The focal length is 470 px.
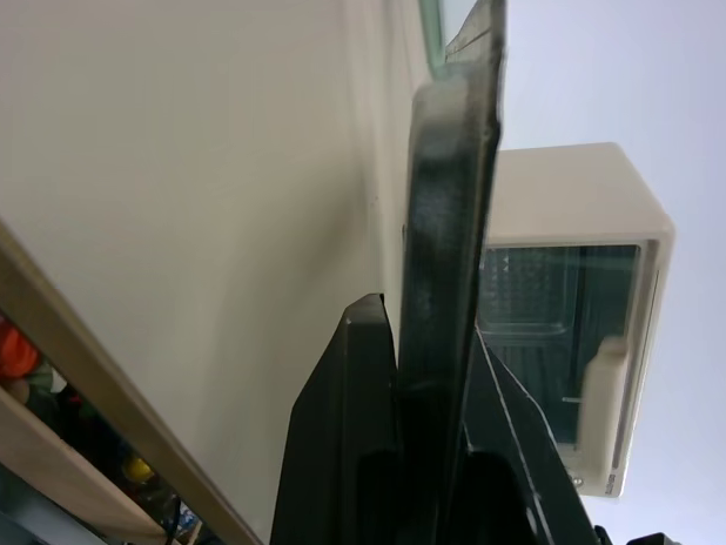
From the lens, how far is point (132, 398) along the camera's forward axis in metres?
0.073

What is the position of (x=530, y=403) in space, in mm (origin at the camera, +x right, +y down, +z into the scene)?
(24, 19, 67)

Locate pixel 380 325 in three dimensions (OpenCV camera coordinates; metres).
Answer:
(0.003, 0.009, 0.079)

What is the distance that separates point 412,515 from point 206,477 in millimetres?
41

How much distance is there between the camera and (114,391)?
0.234 feet

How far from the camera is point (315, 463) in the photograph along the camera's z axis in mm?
60

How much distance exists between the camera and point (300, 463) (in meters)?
0.061

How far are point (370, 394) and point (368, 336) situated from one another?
1.3cm

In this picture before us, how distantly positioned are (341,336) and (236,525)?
0.047m

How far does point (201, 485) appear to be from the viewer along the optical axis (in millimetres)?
84

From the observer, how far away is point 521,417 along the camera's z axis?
65 mm

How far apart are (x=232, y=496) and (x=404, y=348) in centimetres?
5.1

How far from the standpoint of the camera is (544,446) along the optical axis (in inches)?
2.44

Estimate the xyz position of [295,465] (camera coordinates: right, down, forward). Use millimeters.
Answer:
(-9, 25, 61)

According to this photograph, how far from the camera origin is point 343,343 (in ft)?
0.246

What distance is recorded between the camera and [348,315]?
0.082 metres
